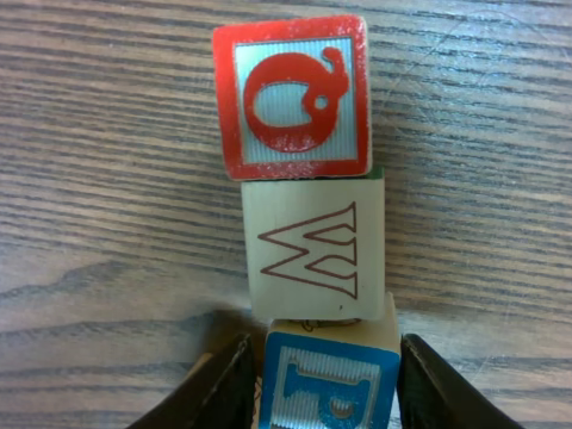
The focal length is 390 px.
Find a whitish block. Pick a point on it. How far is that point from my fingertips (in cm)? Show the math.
Where the fingertips would meet: at (323, 354), depth ~ 9.5 cm
Whitish block: at (312, 218), depth ~ 7.9 cm
Ahead = object depth - fingertip depth = 7.9 - 9.5 = -1.6 cm
Right of the fingertips ~ -0.2 cm
Down from the fingertips ~ -3.4 cm
Distance = sqrt(ahead**2 + right**2 + down**2) = sqrt((-1.6)**2 + (-0.2)**2 + (-3.4)**2) = 3.8 cm
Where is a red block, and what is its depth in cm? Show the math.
Position in the image: (288, 63)
Edge pixels: (218, 101), (368, 94)
Span in pixels = sqrt((368 - 218)**2 + (101 - 94)**2) = 150 px
Actual span ~ 2.9 cm
Depth = focal length * actual span / span in pixels = 390 * 2.9 / 150 = 7.5 cm
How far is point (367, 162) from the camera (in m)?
0.07
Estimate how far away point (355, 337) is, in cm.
8.3
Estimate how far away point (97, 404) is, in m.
0.13
